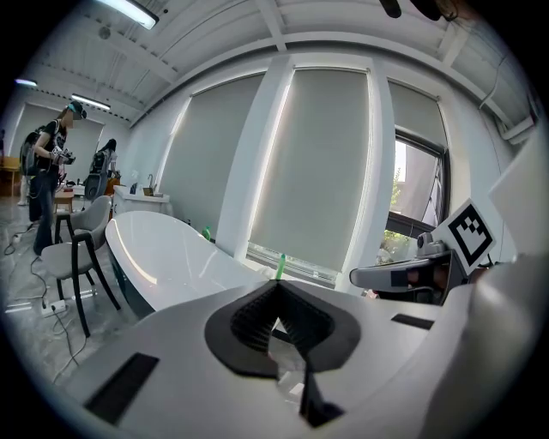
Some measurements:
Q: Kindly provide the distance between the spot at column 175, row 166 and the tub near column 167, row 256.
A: That's roughly 126 cm.
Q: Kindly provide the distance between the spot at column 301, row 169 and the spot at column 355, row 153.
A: That's roughly 43 cm.
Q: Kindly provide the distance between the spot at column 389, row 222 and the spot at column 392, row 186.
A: That's roughly 33 cm.
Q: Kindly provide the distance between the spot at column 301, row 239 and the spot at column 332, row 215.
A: That's roughly 28 cm.
